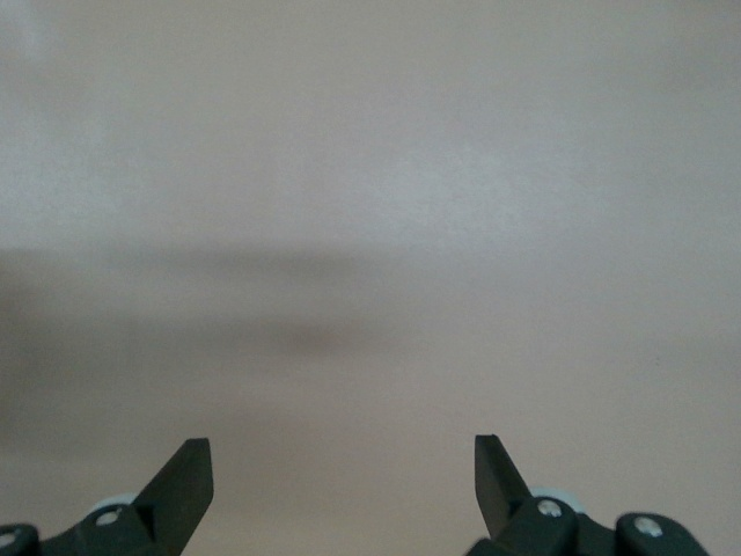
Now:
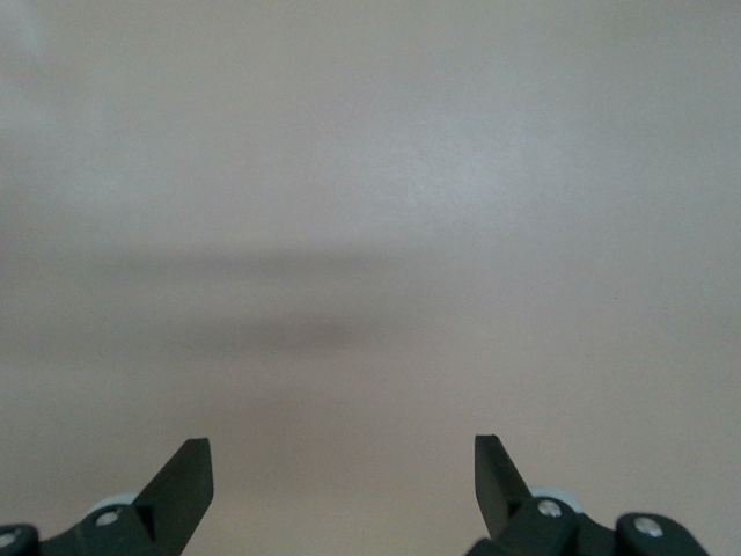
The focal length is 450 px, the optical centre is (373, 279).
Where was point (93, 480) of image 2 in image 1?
hidden
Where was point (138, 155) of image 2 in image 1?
[139, 179]
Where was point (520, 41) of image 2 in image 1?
[567, 82]
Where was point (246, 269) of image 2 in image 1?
[251, 311]
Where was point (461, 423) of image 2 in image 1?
hidden
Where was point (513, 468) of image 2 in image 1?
on the gripper
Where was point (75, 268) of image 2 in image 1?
[59, 299]
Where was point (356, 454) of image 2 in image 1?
[360, 522]
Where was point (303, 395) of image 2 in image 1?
[306, 454]
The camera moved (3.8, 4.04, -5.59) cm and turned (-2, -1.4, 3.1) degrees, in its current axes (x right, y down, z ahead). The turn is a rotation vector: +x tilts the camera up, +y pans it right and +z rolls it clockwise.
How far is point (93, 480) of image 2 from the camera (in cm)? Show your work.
Match in image 1: hidden, so can't triangulate
Depth by eye ≈ 63.1 cm
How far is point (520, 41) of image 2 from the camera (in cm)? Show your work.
Match in image 1: (567, 82)
Lens distortion: small
Without the rotation = (567, 82) rotated by (2, 1.4, -3.1) degrees = (572, 50)
Disparity in x = 572 - 520 = 52 px
Pixels from centre = 572 - 373 = 199 px
Depth = (focal length × move right - pixels from centre × move ahead) / disparity = (450 × 3.8 - 199 × (-5.59)) / 52 = (1710 - (-1112.41)) / 52 = 2822.41 / 52 = 54.3 cm
